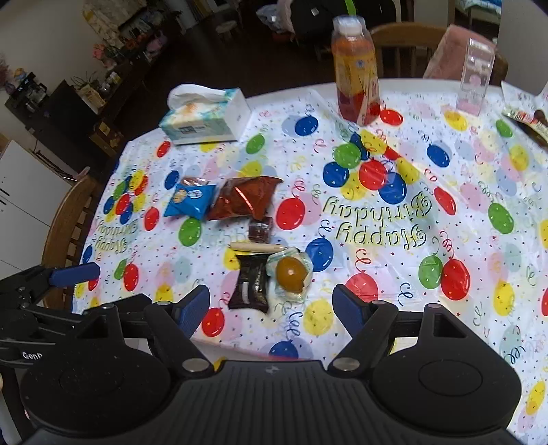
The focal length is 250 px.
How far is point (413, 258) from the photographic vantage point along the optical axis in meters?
0.284

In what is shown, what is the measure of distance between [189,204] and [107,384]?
36.6cm

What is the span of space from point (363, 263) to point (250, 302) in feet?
0.488

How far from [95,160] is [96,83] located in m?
1.043

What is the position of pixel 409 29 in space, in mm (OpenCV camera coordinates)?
(390, -561, 477)

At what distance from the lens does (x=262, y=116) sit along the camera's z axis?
1.542 ft

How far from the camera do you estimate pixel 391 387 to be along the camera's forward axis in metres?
0.045

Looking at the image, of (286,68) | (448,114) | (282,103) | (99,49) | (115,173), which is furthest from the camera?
(99,49)

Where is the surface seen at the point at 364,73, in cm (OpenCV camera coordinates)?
(13.3, -22.0, 29.8)

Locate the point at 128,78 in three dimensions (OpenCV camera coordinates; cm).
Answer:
(-163.0, -171.8, 223.0)

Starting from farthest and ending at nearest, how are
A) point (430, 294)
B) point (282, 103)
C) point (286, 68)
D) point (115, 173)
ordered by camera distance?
point (286, 68) > point (115, 173) > point (282, 103) > point (430, 294)

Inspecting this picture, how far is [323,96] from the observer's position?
442mm

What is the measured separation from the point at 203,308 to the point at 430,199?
302 mm

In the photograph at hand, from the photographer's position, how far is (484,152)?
30.1 cm

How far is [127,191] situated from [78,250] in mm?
327

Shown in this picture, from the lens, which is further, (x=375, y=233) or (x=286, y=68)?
(x=286, y=68)

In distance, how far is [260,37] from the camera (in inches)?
83.71

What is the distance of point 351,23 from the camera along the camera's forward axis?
246 mm

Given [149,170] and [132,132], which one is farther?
[132,132]

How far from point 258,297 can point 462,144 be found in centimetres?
40.0

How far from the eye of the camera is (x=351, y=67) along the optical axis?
295 millimetres

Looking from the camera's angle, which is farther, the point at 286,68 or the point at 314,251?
the point at 286,68

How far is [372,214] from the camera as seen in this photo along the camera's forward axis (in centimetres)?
32.6
